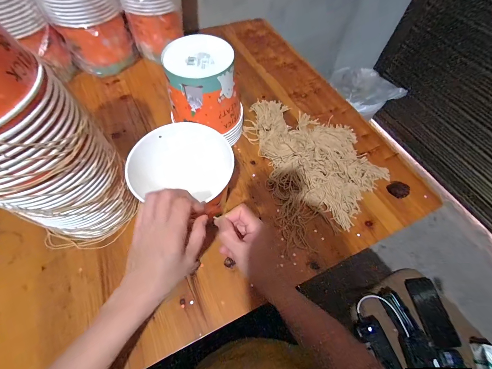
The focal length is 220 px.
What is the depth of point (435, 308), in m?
0.627
